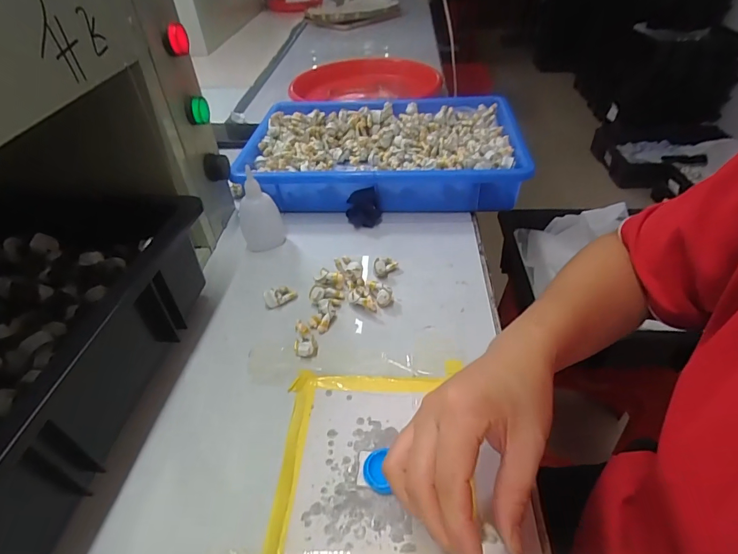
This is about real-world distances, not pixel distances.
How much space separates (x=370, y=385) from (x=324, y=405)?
0.041 meters

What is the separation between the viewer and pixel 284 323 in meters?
0.408

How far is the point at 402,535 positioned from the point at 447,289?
23.4cm

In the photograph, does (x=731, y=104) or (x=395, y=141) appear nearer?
(x=395, y=141)

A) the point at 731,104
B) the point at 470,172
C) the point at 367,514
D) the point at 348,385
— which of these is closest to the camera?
the point at 367,514

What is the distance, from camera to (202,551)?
10.48 inches

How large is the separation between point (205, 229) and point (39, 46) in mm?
242

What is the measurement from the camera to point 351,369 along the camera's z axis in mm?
360

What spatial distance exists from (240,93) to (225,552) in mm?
1025

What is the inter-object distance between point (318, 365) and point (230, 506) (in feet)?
0.405

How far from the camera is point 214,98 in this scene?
104.7 cm

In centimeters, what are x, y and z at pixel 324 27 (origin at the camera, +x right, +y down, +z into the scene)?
(-13.8, -77.4, 130.1)

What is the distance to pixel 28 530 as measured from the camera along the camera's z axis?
25.9 cm

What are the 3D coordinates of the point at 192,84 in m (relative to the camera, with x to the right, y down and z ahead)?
(-0.183, -0.199, 0.434)

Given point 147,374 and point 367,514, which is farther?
point 147,374

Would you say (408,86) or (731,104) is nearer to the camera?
(408,86)

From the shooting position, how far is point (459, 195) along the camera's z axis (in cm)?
51.1

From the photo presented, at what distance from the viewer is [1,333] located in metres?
0.337

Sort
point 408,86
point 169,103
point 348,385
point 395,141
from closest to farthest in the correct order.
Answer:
point 348,385
point 169,103
point 395,141
point 408,86

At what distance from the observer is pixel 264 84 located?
102.3 cm

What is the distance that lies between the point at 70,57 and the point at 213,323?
23.3cm

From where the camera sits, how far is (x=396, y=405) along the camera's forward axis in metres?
0.330

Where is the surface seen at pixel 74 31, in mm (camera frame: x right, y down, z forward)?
(-201, -167, 287)
